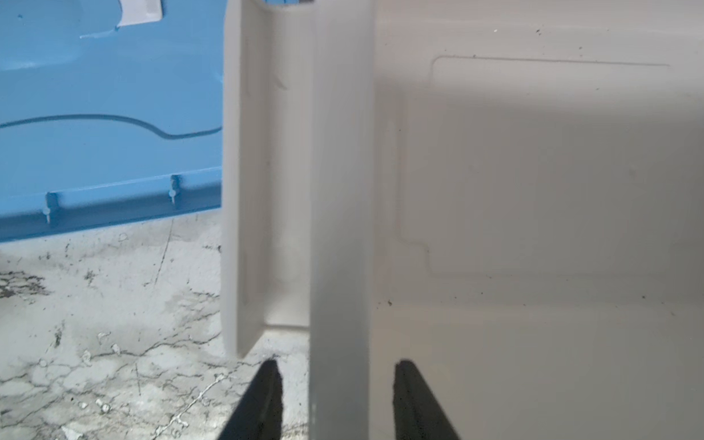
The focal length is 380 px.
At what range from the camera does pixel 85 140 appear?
8.97 inches

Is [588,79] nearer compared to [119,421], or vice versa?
[588,79]

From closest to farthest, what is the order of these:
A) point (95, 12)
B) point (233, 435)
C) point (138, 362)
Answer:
point (233, 435)
point (95, 12)
point (138, 362)

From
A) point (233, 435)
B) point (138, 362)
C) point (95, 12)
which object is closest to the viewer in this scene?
point (233, 435)

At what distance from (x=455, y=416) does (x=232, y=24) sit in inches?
6.69

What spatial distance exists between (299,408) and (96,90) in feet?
0.757

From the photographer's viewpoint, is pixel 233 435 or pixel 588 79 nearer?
pixel 233 435

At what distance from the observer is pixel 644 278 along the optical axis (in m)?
0.254

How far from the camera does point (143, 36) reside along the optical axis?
221 mm

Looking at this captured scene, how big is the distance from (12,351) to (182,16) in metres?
0.225

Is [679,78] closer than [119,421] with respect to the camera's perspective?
Yes

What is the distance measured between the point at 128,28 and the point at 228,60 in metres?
0.190

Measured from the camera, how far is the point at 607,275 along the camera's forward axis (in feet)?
0.830

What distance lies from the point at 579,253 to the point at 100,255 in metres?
0.304

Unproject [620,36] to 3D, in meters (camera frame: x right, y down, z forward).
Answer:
(0.164, -0.106, 0.228)

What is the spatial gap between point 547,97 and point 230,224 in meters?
0.220

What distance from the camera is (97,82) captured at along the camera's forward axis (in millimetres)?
223

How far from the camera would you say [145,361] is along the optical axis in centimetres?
25.7

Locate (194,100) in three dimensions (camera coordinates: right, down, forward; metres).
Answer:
(-0.099, -0.071, 0.231)

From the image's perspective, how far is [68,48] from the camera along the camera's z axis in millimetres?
218

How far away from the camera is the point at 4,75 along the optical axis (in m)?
0.217

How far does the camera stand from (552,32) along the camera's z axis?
0.226 m

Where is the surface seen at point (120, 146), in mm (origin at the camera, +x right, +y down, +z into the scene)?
(-145, -43, 230)
